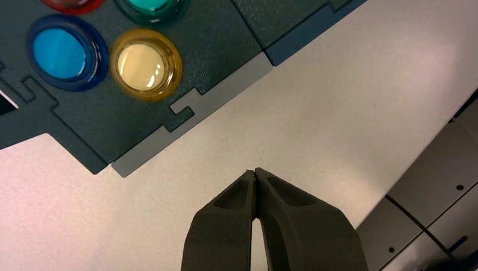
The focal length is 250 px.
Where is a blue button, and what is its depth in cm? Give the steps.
Position in the image: (58, 50)
Opposite edges: (43, 70), (75, 38)
Span in the image = √((75 - 43)² + (70 - 38)²) = 45 px
True span ≈ 1.9 cm
Depth = focal length × true span / span in the image = 250 × 1.9 / 45 = 10.6 cm
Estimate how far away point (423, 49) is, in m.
0.213
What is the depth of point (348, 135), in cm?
23.4
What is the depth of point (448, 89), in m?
0.229
